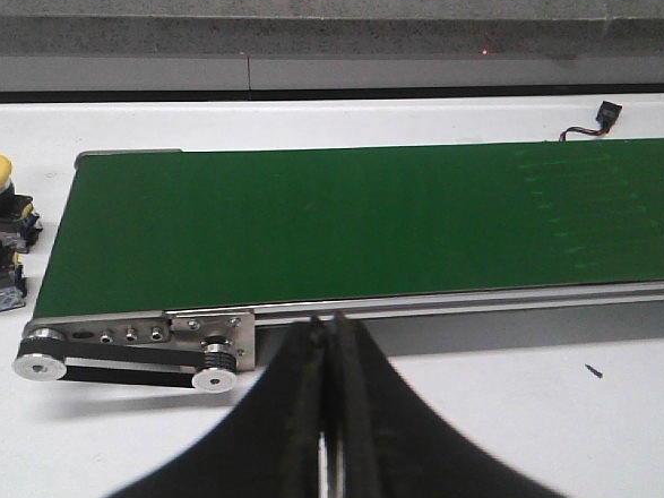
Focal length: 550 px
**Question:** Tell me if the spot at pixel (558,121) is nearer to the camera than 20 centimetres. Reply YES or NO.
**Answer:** NO

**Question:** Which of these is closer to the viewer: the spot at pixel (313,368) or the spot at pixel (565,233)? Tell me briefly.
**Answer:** The spot at pixel (313,368), I think.

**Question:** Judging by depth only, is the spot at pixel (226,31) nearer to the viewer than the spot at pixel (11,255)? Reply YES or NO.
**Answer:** NO

